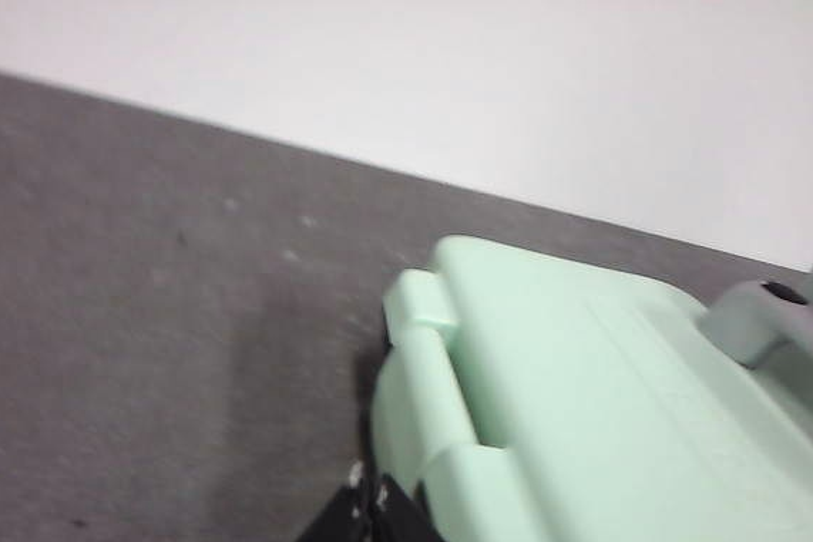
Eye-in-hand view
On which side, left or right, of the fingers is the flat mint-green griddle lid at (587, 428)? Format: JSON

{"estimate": "right"}

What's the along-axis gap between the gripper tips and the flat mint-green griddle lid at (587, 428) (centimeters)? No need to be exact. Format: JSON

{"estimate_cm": 10}

